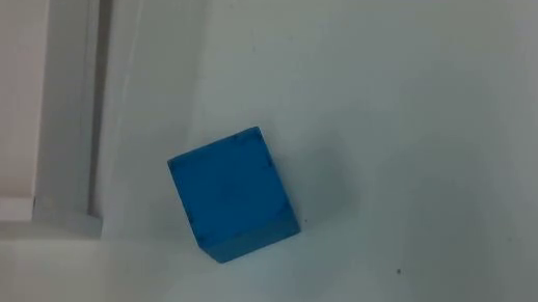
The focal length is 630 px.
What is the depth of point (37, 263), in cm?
36.3
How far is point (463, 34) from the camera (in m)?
0.383
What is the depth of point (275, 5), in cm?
39.3
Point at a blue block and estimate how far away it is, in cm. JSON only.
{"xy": [232, 192], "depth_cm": 31.2}
